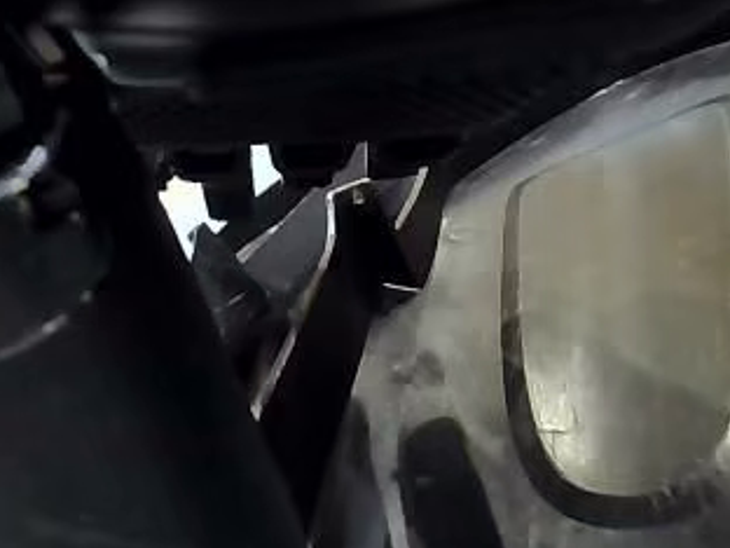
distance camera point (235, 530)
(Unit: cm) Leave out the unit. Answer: 6.4
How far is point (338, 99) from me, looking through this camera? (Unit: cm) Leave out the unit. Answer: 7.3
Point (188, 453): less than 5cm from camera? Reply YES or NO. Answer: NO
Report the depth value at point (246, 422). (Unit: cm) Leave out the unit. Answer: 6.8
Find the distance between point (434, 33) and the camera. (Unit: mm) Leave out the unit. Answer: 65
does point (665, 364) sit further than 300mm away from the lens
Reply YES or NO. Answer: NO
